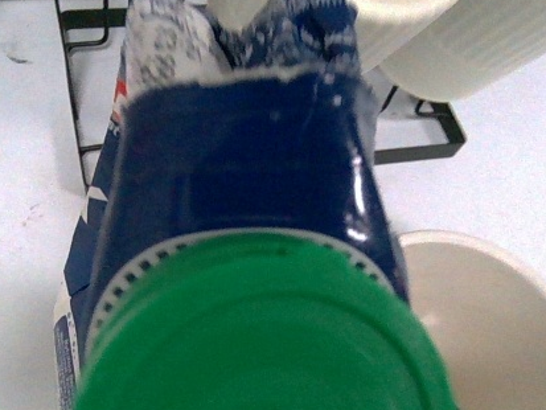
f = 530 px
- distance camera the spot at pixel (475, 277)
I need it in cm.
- 20.7 centimeters
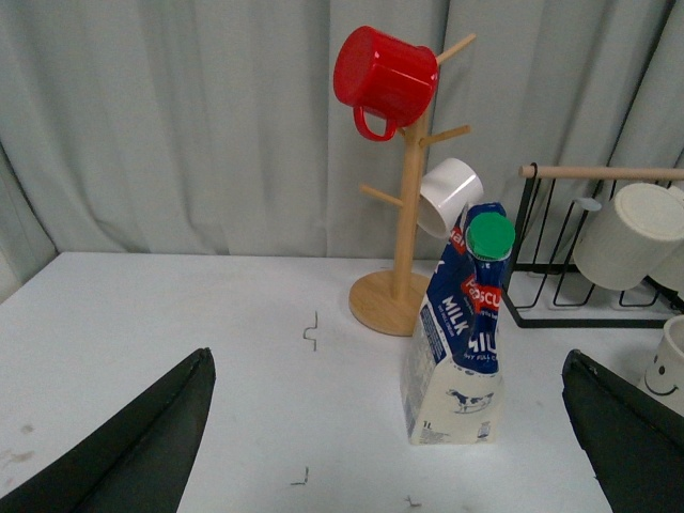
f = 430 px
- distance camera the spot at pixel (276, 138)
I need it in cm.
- 51.7 centimeters
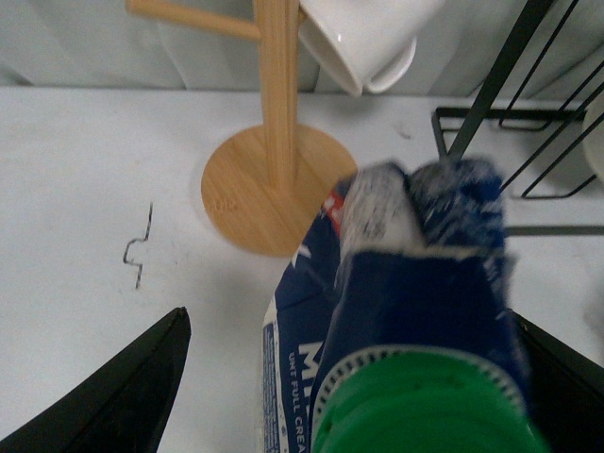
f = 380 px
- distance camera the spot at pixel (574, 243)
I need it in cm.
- 29.8 centimeters
